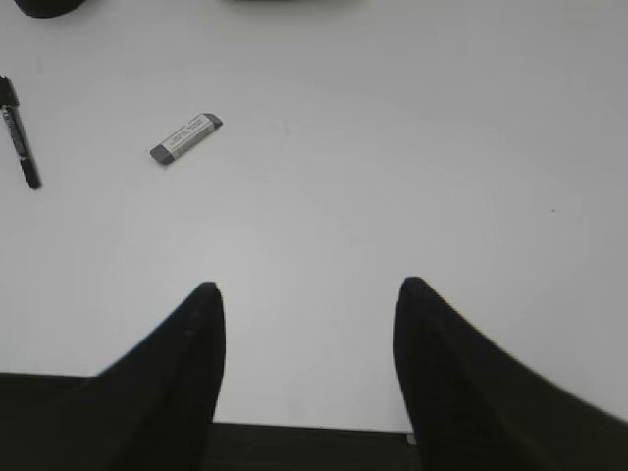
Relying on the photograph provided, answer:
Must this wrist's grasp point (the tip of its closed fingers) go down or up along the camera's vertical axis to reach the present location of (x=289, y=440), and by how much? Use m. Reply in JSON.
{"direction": "down", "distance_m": 0.116}

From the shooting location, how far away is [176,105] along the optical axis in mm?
425

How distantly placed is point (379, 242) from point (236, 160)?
0.445 feet

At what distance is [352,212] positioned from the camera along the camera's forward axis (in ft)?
1.209

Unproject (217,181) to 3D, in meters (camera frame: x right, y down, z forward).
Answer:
(-0.080, -0.029, 0.388)

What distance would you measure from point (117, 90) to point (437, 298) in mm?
411

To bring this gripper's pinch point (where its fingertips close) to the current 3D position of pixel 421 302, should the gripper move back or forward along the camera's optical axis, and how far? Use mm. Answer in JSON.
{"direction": "back", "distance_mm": 18}

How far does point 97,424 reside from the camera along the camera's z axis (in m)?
0.065

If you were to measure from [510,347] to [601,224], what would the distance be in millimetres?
119

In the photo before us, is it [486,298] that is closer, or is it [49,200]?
[486,298]

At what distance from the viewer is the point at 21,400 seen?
32.5 cm

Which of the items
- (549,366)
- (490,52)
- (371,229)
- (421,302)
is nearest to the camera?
(421,302)

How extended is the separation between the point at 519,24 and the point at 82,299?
436 mm

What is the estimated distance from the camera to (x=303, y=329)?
331 millimetres

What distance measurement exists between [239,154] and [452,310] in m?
0.320

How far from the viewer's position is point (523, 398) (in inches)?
2.79

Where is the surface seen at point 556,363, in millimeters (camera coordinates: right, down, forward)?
(156, 94, 314)

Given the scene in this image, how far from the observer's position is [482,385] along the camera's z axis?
2.95 inches

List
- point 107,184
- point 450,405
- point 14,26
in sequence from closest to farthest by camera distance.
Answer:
point 450,405 → point 107,184 → point 14,26

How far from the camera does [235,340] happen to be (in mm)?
331

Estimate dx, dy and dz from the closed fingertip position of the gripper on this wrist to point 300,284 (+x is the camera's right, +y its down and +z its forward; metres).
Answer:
(-0.010, 0.022, 0.224)

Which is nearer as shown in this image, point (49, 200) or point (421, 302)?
point (421, 302)

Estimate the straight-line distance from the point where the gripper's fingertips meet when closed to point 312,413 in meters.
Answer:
0.212

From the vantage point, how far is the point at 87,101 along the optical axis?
43.3cm

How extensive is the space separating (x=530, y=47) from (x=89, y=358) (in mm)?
436

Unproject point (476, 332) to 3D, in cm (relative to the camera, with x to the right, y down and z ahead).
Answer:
(3.1, 2.2, 9.2)

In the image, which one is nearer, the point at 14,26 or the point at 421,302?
the point at 421,302
